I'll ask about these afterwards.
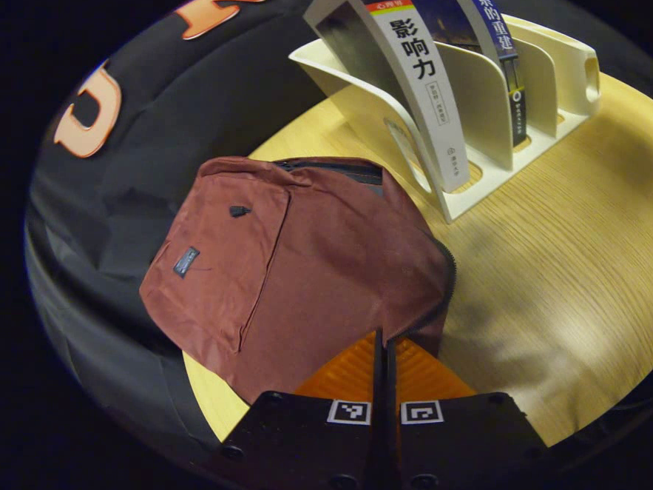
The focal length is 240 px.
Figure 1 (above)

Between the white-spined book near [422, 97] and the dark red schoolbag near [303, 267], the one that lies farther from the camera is the dark red schoolbag.
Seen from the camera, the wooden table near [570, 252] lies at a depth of 11 cm.
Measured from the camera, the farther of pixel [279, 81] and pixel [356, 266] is pixel [279, 81].
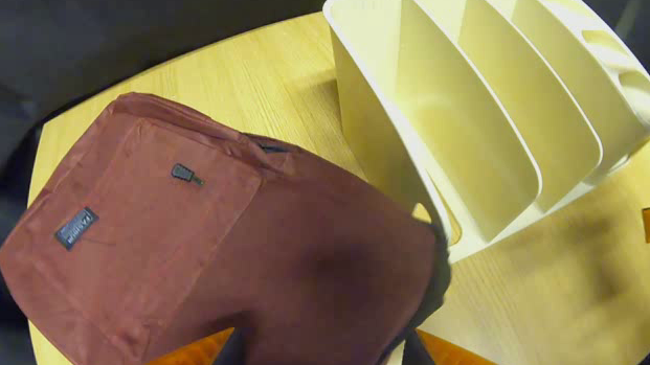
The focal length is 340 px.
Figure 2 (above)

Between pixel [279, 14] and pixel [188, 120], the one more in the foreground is pixel [188, 120].
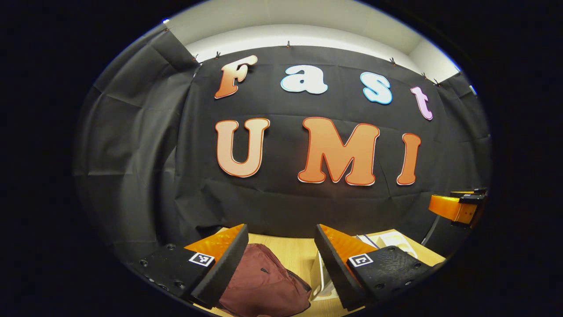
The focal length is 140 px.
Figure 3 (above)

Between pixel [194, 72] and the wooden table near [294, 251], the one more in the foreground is the wooden table near [294, 251].
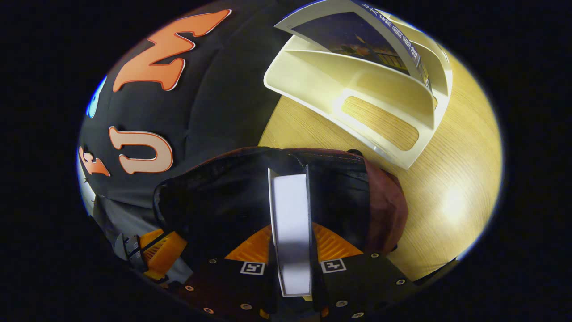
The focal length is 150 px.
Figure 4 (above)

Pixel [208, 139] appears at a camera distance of 46 cm.
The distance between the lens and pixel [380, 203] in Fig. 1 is 19 cm.
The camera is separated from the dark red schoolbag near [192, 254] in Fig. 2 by 28 cm.
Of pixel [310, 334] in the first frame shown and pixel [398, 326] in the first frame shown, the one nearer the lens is pixel [398, 326] in the first frame shown.
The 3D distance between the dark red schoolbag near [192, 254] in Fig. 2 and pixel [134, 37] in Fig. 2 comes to 40 cm.
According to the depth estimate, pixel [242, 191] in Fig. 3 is 64 cm from the camera.
